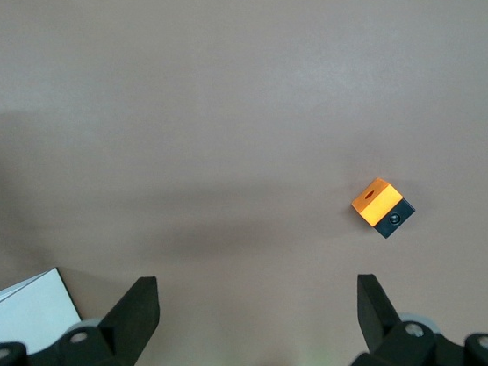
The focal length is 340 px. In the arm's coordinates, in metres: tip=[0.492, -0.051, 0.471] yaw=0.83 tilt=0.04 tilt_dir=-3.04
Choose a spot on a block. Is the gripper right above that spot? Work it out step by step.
Block: pixel (384, 208)
Going straight down, the gripper lands at: (280, 166)
Error right in the image ~ 0.175 m
Error up in the image ~ -0.064 m
Image right, in the arm's axes = (cos(yaw), sin(yaw)) = (cos(0.83), sin(0.83)) = (0.675, 0.738)
Image up, in the arm's axes = (-sin(yaw), cos(yaw)) = (-0.738, 0.675)
Move = error right * image right + error up * image up = 0.175 * (0.675, 0.738) + (-0.064) * (-0.738, 0.675) = (0.165, 0.086) m
New position = tip + move = (0.492, -0.051) + (0.165, 0.086) = (0.657, 0.035) m
Length of the move = sqrt(0.165**2 + 0.086**2) = 0.186 m
Lined up (within 0.02 m)? 0.186 >= 0.02, so no
